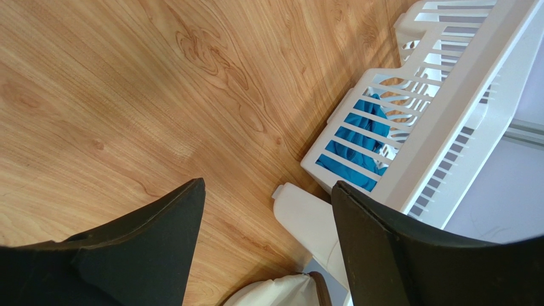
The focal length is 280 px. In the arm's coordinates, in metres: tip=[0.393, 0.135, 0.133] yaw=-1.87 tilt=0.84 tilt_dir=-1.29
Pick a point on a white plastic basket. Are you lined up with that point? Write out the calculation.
White plastic basket: pixel (460, 79)
Going straight down, the gripper lands at: (173, 128)
Gap right in the picture ≈ 0.242 m
Gap up in the picture ≈ 0.022 m
Picture right, in the arm's axes = (cos(yaw), sin(yaw)) = (cos(-1.87), sin(-1.87)) = (-0.295, -0.956)
Picture up, in the arm's axes = (-sin(yaw), cos(yaw)) = (0.956, -0.295)
Move = gap right · picture right + gap up · picture up = 0.242 · (-0.295, -0.956) + 0.022 · (0.956, -0.295) = (-0.050, -0.238) m
New position = tip + move = (0.393, 0.135) + (-0.050, -0.238) = (0.343, -0.103) m
Length of the move = √((-0.050)² + (-0.238)²) = 0.243 m
Lined up (within 0.02 m)? 0.243 ≥ 0.02, so no
